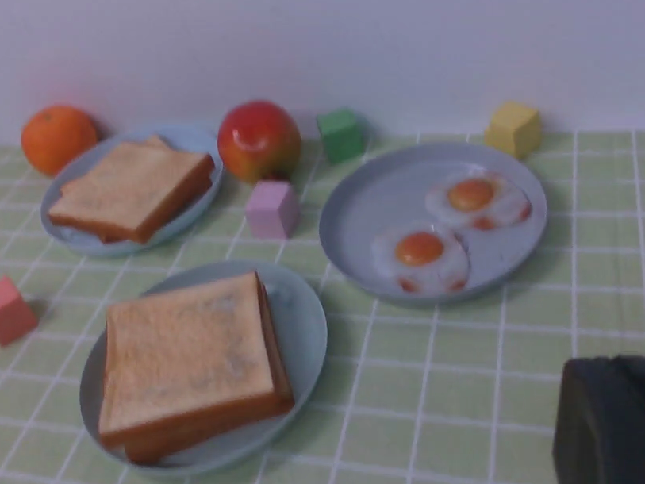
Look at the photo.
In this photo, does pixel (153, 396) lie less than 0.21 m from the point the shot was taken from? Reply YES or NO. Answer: NO
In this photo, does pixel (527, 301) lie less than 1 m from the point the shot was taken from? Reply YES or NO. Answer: YES
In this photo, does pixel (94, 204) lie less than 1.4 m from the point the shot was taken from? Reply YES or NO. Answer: YES
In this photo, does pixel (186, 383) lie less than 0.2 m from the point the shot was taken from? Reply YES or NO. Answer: NO
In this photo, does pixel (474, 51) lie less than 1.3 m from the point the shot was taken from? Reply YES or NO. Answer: YES
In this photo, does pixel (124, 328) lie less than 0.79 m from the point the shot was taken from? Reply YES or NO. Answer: YES
